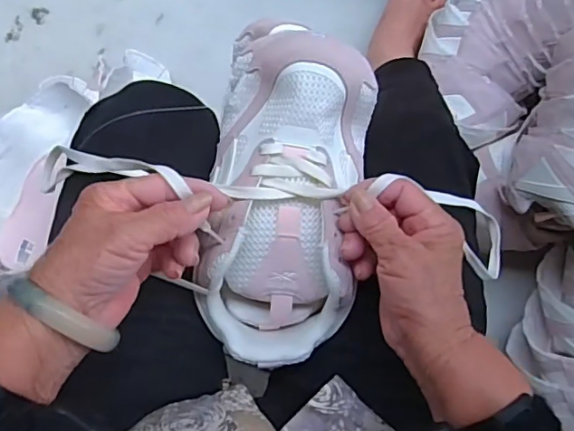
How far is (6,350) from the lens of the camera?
0.269 meters

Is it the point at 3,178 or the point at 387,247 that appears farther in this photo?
the point at 3,178

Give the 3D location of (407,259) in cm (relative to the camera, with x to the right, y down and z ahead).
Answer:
(7.2, 2.6, 32.0)

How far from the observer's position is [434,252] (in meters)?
0.324

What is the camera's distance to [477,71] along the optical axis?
66.8cm

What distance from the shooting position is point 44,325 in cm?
27.6

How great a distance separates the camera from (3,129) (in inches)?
21.57

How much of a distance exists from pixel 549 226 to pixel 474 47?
0.242 m

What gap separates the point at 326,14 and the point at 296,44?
0.477 meters

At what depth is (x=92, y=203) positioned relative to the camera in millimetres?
304

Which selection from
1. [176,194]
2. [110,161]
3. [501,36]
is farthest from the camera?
[501,36]

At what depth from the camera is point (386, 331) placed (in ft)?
1.142

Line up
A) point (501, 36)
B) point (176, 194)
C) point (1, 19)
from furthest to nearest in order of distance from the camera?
point (1, 19)
point (501, 36)
point (176, 194)

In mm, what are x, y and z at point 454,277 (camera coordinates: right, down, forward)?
(101, 37, 325)

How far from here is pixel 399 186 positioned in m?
0.352

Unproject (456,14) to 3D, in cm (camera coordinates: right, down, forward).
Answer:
(22.1, -26.2, 70.2)

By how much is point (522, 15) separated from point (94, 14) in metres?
0.604

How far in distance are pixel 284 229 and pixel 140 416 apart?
6.25 inches

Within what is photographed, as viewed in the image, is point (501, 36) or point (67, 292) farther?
point (501, 36)

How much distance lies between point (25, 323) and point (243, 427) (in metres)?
0.145

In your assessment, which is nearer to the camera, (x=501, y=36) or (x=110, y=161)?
(x=110, y=161)

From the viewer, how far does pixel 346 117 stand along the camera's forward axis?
389mm
